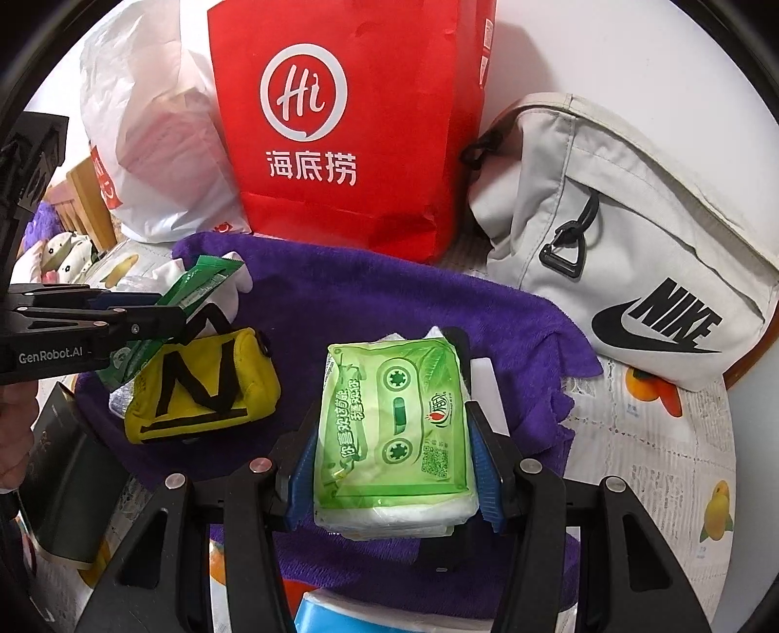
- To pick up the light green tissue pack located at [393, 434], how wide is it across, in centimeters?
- 5.0 cm
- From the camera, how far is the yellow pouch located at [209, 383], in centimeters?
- 15.6 cm
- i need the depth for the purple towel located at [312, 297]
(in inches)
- 9.3 in
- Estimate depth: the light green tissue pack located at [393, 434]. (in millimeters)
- 96 mm
